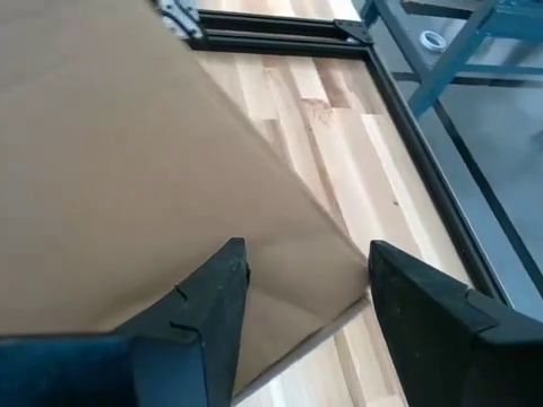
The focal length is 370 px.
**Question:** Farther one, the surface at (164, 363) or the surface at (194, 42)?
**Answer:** the surface at (194, 42)

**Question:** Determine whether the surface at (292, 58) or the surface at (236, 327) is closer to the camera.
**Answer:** the surface at (236, 327)

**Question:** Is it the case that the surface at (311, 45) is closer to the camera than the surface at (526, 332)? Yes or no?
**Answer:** no

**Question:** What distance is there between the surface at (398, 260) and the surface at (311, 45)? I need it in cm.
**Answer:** 45 centimeters

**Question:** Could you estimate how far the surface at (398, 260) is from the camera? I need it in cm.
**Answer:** 9 centimeters

